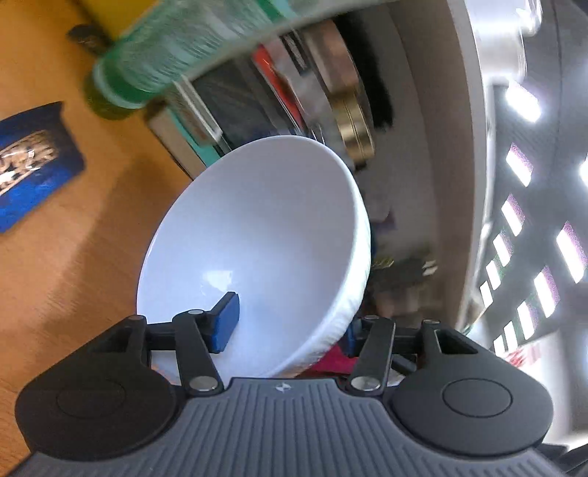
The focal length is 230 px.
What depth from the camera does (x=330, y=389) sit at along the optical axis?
54 millimetres

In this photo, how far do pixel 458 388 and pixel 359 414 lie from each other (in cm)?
3.1

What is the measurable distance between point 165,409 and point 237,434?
0.065ft

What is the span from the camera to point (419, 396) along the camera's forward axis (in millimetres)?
44

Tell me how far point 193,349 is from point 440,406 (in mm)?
79

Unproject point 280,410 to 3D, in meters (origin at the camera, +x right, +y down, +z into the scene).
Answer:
(-0.002, 0.043, 0.047)

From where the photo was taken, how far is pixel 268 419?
1.72 inches

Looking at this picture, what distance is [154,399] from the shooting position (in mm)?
42

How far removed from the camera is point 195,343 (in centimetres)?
7.0

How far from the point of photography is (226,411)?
44mm

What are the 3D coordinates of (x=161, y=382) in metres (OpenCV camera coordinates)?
(-0.037, 0.041, 0.049)

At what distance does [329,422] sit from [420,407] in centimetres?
2.5

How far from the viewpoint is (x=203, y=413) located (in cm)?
4.2

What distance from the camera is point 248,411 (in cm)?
4.6

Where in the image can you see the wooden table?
(74, 239)
